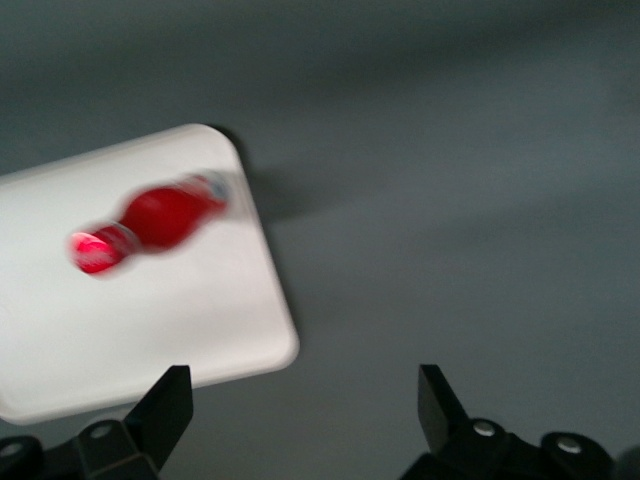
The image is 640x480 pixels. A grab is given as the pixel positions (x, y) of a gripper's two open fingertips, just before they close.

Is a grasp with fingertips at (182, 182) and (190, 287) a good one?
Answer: No

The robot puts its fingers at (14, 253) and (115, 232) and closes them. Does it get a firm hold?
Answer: No

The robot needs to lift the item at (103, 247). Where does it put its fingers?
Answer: [[118, 198], [151, 269]]

